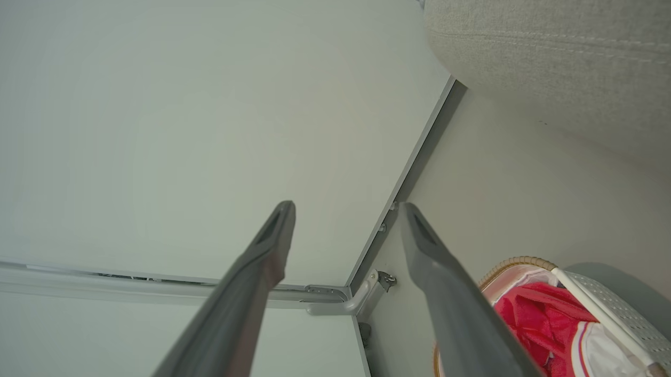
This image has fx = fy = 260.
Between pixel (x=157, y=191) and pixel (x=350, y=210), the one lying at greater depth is pixel (x=350, y=210).
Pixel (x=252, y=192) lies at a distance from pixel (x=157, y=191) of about 9.1 inches.
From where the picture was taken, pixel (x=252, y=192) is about 28.1 inches away.
